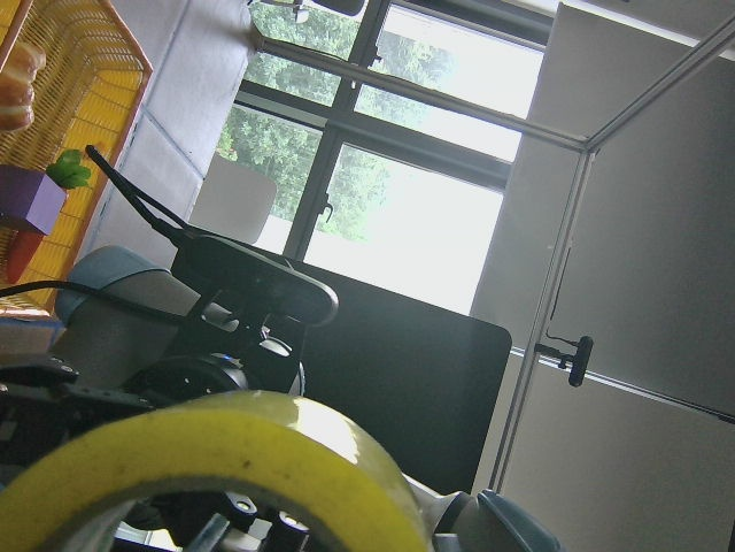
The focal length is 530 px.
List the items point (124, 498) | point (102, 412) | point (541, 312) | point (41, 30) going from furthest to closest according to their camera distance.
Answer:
point (541, 312), point (41, 30), point (102, 412), point (124, 498)

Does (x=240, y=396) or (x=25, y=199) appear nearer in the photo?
(x=240, y=396)

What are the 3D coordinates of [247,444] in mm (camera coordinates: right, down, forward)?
(-28, 38, 123)

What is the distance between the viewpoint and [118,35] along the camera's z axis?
28.40 inches

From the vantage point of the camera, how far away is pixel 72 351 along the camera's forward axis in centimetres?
35.4

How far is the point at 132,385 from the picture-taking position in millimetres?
302

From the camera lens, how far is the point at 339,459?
0.123 m

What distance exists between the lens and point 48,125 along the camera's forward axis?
71.6cm

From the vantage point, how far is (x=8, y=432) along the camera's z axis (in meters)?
0.230

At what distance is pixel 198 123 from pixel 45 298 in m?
0.618

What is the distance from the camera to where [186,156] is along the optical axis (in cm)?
122.4

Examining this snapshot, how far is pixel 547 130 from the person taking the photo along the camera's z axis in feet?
4.800

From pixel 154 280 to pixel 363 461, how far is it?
0.304 metres

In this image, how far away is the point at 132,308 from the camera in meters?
0.363

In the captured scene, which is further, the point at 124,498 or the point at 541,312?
the point at 541,312

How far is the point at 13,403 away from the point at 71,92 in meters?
0.653

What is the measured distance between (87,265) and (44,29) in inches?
15.96

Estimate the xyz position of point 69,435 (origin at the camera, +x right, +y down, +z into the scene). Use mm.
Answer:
(-134, 70, 239)

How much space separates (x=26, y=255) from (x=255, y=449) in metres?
0.727

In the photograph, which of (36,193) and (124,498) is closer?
(124,498)

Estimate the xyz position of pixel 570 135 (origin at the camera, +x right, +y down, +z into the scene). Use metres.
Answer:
(0.548, -0.391, 1.450)

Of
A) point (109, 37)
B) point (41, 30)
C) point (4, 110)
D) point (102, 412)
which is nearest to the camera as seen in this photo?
point (102, 412)
